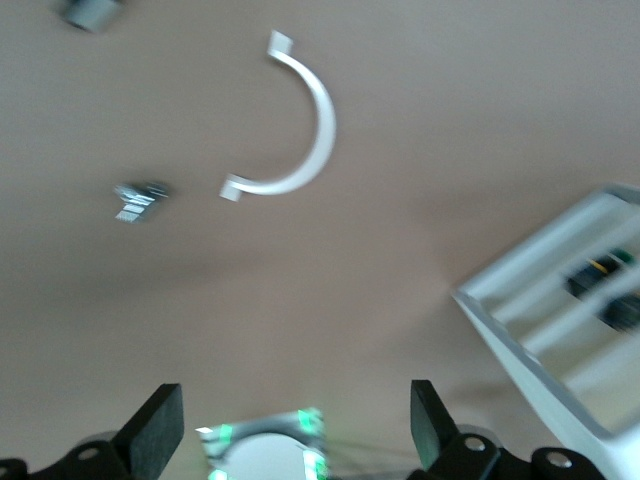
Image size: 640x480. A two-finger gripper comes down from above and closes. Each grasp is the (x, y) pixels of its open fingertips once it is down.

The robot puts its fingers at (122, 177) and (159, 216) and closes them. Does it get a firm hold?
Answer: Yes

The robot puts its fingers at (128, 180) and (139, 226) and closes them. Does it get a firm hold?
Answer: Yes

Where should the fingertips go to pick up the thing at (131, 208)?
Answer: [[126, 224], [165, 179]]

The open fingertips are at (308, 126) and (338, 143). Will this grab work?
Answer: Yes

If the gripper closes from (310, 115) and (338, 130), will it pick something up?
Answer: Yes

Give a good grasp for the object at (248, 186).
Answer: [[308, 137], [336, 147]]

